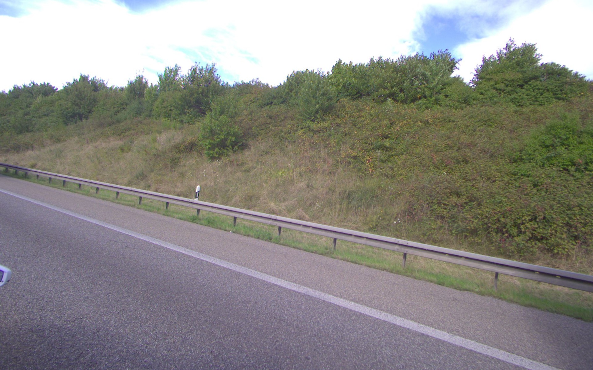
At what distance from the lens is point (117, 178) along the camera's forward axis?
21.4 meters

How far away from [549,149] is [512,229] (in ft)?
13.6

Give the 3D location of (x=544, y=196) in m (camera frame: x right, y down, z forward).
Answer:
(7.91, 0.11, 9.75)

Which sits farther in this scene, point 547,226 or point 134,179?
point 134,179

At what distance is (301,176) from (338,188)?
10.9 ft

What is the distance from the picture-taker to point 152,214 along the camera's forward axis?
11.6 metres

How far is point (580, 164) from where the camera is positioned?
34.5ft

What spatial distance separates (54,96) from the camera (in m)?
54.2

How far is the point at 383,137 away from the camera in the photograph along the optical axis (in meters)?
17.7

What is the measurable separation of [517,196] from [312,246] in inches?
271

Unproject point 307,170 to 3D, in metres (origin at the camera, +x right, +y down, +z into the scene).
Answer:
(0.57, -1.23, 17.57)

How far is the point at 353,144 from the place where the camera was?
18.0m

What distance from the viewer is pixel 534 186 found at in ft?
34.5

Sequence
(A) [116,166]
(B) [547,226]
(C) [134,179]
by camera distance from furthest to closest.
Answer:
1. (A) [116,166]
2. (C) [134,179]
3. (B) [547,226]

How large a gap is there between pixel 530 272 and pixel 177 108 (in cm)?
3607

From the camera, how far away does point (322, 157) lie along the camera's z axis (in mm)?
17981

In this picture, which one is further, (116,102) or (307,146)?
(116,102)

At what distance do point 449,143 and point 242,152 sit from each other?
13.5 meters

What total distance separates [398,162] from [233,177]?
9.69m

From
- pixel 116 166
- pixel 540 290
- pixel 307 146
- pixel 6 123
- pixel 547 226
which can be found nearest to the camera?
pixel 540 290

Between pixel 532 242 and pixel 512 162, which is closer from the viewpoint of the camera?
pixel 532 242

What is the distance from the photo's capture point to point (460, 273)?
350 inches

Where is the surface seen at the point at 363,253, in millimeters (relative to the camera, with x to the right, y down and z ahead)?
(2010, 1796, 9398)
